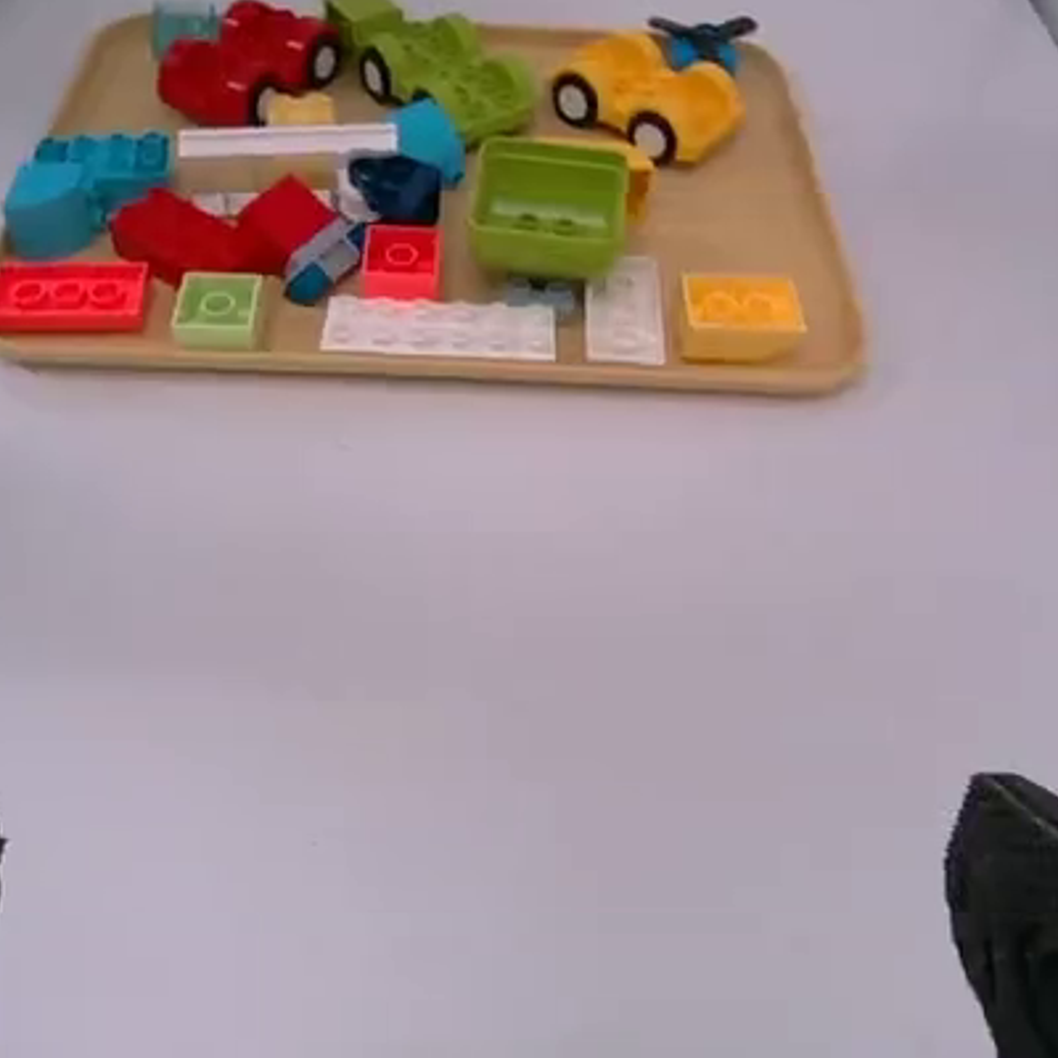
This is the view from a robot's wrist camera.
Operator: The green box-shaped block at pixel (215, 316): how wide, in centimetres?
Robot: Around 3.4 centimetres across.
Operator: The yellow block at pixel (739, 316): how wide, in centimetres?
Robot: Around 5.2 centimetres across.
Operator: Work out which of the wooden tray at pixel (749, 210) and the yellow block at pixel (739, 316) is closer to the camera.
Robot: The yellow block, by the look of it.
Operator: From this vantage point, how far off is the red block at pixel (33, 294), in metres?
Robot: 0.436 metres or so.
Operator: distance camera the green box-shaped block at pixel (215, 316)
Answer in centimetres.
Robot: Maybe 41.2 centimetres.
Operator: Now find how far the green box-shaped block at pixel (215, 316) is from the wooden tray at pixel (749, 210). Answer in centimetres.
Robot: Somewhere around 26.4 centimetres.
